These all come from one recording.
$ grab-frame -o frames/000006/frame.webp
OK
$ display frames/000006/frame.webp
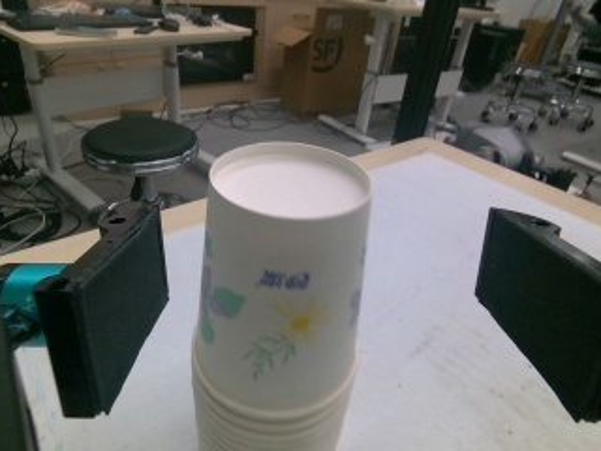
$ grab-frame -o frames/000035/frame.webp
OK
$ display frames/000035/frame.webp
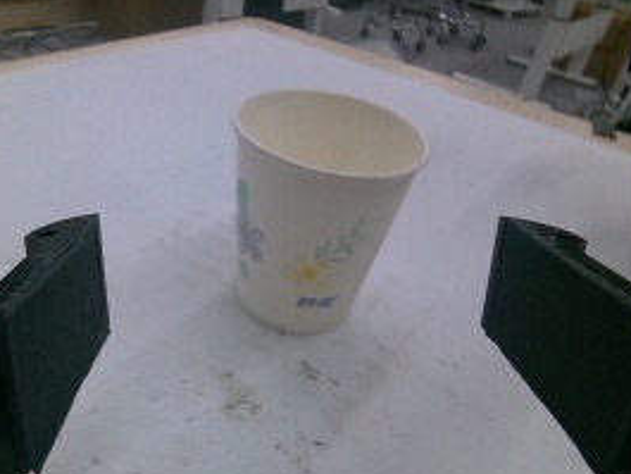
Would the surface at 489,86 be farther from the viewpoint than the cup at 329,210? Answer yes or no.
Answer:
yes
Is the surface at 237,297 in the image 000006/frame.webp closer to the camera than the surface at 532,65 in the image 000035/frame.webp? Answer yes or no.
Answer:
yes
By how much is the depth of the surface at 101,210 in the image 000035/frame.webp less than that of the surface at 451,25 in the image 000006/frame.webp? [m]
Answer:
1.04 meters
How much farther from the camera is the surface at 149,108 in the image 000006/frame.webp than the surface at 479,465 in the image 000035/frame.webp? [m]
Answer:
2.17 meters
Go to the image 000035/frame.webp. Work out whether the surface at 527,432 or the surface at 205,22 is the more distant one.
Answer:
the surface at 205,22
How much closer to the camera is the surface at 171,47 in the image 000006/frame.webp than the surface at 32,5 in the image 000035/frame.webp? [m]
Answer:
0.61 meters
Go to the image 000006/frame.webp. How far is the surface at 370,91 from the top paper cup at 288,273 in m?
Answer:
roughly 2.31 meters
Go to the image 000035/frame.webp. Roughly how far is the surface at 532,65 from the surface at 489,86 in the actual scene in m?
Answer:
roughly 0.30 meters
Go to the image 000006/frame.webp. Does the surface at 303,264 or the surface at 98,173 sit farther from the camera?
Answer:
the surface at 98,173
